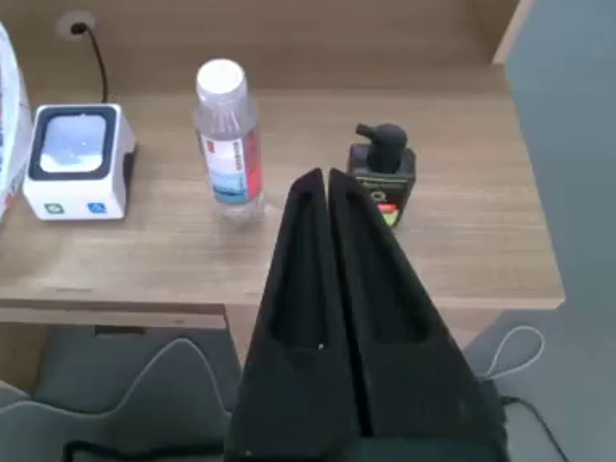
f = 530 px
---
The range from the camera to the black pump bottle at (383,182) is 20 inches.
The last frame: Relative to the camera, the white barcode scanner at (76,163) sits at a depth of 21 inches.
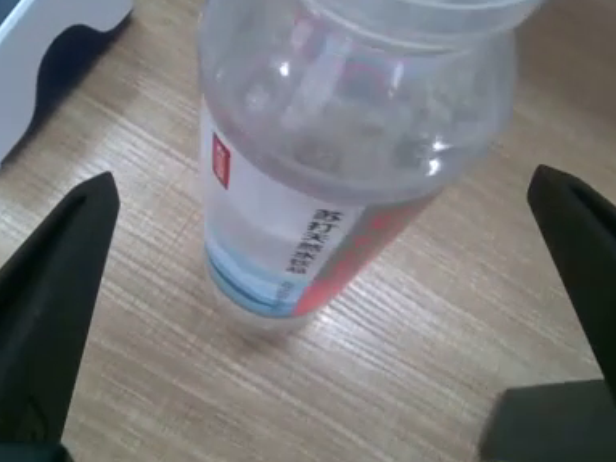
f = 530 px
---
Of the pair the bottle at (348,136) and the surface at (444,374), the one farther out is the surface at (444,374).
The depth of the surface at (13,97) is 8 inches.
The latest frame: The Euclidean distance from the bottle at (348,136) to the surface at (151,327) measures 7 inches.
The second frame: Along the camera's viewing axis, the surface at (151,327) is 9 inches out.
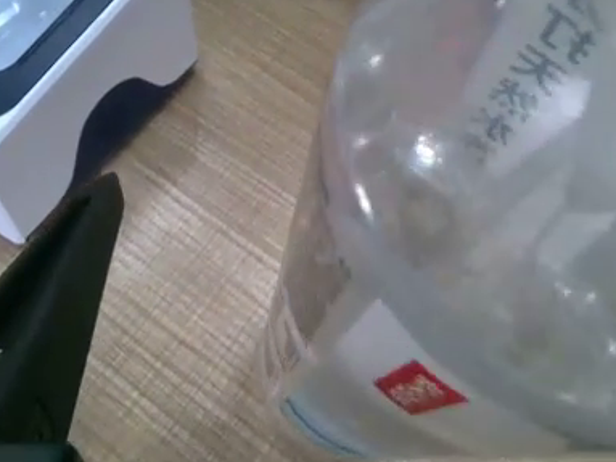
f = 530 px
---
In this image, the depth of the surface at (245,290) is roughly 8 inches.
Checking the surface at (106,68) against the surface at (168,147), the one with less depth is the surface at (106,68).
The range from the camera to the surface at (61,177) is 7 inches.
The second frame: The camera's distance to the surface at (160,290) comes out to 9 inches.
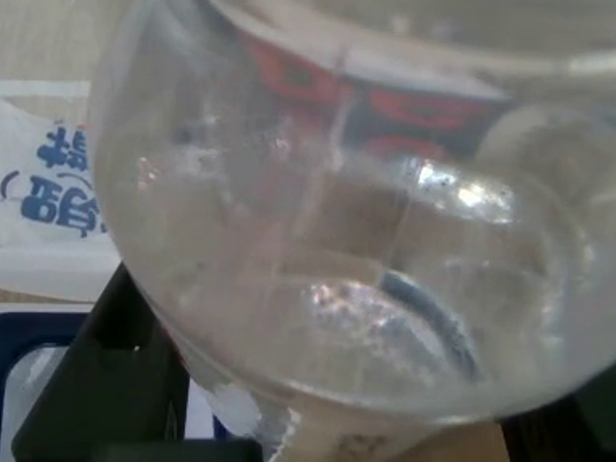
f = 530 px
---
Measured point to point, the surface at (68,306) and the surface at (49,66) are 6 inches apart.
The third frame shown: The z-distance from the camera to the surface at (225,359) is 8 inches.
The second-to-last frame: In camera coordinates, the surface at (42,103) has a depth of 6 inches.
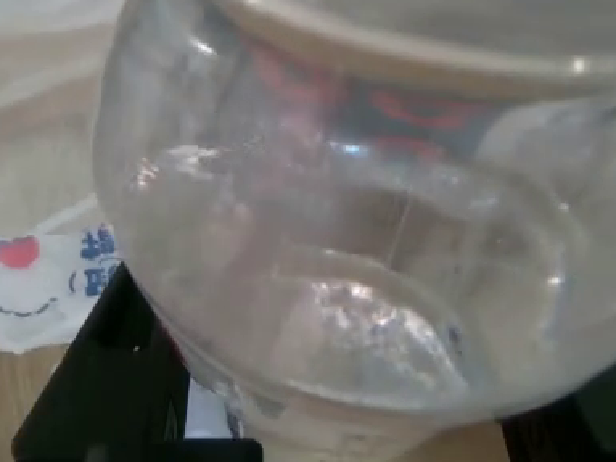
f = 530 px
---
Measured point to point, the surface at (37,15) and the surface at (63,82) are 2 inches apart.
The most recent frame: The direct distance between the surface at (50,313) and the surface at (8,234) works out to 4 inches.
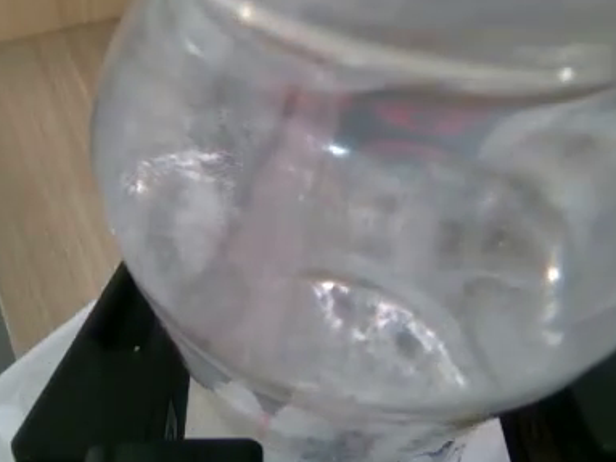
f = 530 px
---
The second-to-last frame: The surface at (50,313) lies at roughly 11 inches from the camera.
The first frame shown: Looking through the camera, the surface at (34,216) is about 22 inches away.
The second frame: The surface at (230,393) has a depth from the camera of 9 inches.
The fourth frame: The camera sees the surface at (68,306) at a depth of 7 inches.
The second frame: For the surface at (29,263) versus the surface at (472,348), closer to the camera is the surface at (29,263).
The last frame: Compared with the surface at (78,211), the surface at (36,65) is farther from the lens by 3 inches.
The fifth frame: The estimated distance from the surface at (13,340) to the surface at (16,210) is 6 inches.
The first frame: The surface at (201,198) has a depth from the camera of 24 inches.
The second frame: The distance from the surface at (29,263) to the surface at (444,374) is 8 inches.
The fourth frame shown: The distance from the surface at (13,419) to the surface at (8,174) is 5 inches.
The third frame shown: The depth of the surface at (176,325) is 8 inches.
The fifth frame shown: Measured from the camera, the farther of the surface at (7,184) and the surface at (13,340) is the surface at (7,184).
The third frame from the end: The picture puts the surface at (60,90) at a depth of 10 inches.
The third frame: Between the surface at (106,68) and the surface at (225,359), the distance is 4 inches.
